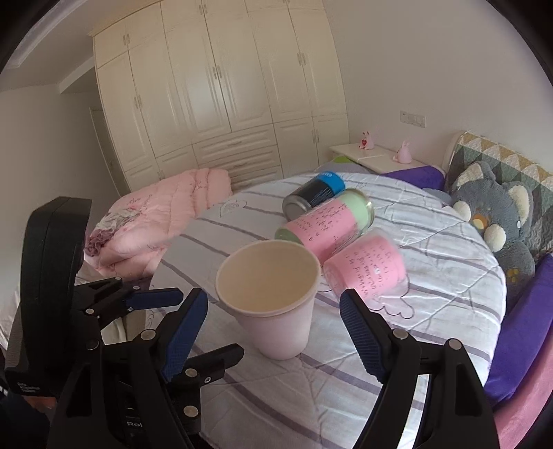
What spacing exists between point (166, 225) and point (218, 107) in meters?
1.354

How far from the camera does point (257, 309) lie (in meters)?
0.119

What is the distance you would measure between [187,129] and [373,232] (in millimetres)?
1980

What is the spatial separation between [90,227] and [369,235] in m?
3.241

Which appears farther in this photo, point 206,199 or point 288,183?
point 206,199

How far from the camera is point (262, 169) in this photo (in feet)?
6.671

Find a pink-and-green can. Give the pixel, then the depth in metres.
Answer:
(332, 221), 0.242 metres

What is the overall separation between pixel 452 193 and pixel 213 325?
3.148ft

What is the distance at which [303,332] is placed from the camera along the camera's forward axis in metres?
0.150

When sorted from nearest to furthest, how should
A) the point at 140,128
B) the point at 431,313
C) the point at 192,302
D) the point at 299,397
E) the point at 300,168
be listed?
the point at 192,302 < the point at 299,397 < the point at 431,313 < the point at 140,128 < the point at 300,168

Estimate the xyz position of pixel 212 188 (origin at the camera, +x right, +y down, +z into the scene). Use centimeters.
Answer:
(-37.2, -29.8, 125.7)

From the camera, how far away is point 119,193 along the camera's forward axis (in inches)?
115.77

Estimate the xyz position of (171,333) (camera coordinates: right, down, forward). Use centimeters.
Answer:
(-4.1, 3.9, 7.3)

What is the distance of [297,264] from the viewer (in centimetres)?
15.0

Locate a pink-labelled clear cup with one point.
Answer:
[366, 269]

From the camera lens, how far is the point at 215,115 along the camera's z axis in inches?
65.48

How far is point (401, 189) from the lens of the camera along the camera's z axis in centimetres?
38.3

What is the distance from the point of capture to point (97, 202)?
233.7 centimetres

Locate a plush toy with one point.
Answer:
(498, 221)

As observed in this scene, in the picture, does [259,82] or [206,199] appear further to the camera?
[259,82]
